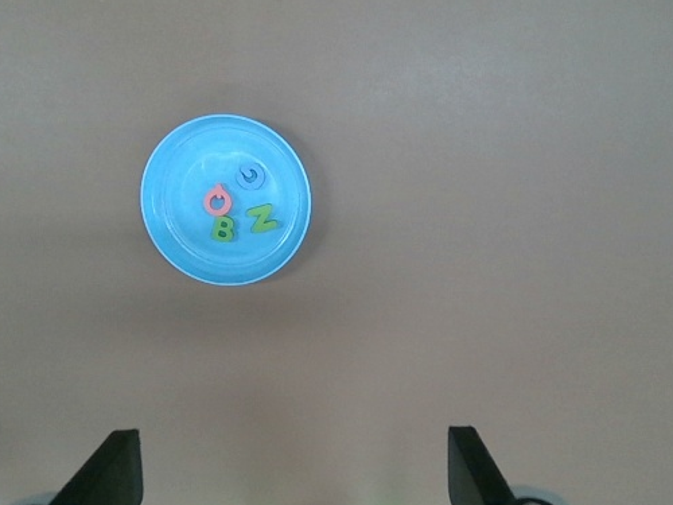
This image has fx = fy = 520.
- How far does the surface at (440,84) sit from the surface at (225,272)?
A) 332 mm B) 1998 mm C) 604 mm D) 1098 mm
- A
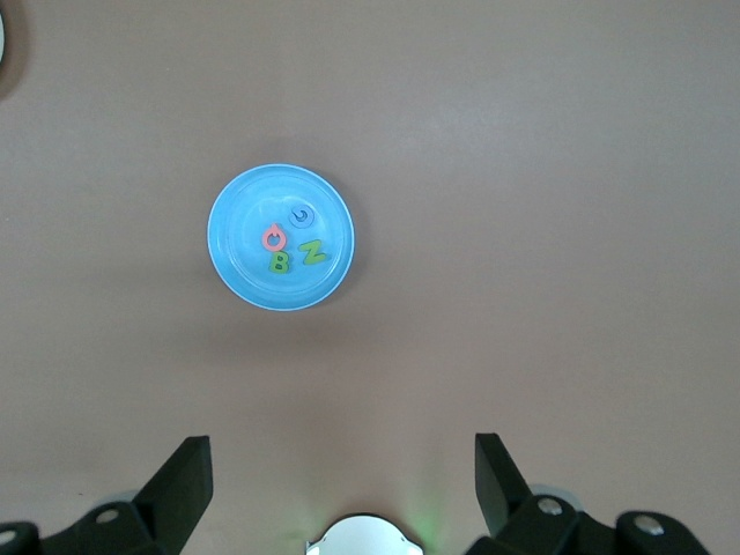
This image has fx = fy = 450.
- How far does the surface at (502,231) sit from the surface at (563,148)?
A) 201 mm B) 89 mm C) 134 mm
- C
